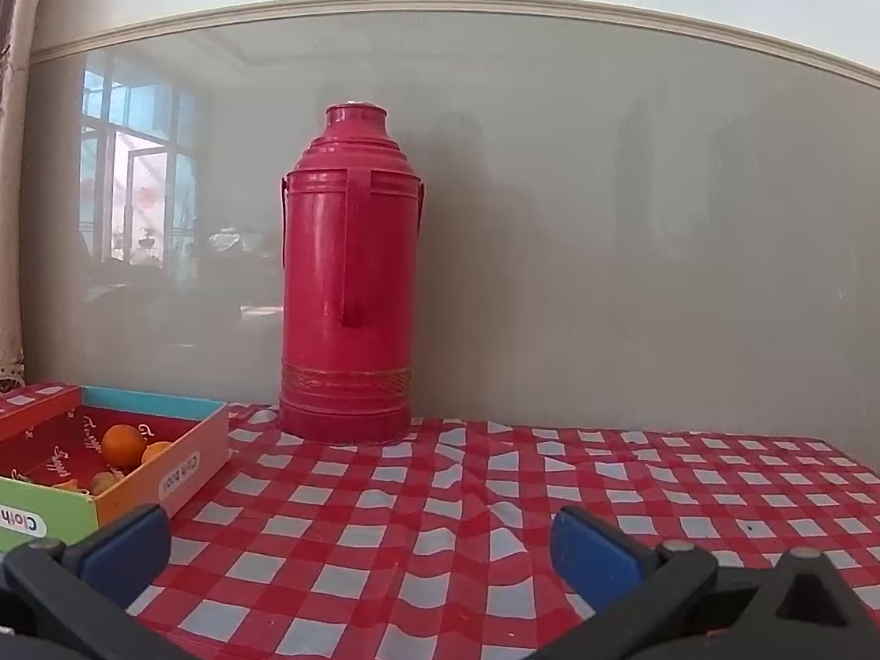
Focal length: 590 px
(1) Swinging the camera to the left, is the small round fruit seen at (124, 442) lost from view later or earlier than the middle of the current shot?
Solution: Later
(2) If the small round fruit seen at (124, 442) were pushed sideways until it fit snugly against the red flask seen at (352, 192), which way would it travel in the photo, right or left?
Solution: Right
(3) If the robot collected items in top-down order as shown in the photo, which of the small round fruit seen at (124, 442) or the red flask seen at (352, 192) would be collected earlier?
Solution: The red flask
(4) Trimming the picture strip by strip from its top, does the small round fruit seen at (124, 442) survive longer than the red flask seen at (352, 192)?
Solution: Yes
